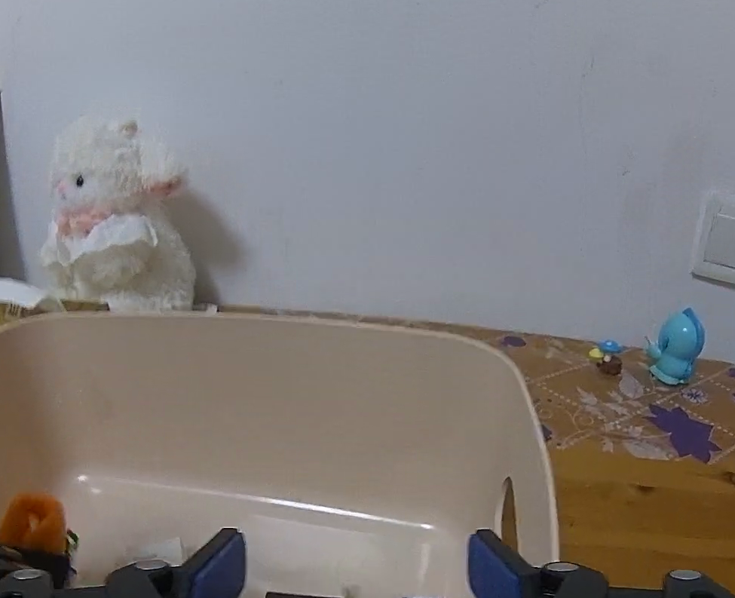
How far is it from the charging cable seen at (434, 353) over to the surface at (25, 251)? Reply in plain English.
I don't see a charging cable.
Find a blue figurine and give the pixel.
(678, 345)
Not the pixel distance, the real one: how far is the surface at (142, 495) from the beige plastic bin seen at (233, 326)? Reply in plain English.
The actual distance between the surface at (142, 495) and the beige plastic bin seen at (233, 326) is close to 13.6 centimeters.
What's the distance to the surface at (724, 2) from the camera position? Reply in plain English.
The surface at (724, 2) lies at roughly 41.1 centimeters from the camera.
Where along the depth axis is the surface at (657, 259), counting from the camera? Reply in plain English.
In this image, the depth of the surface at (657, 259) is roughly 51.1 centimeters.
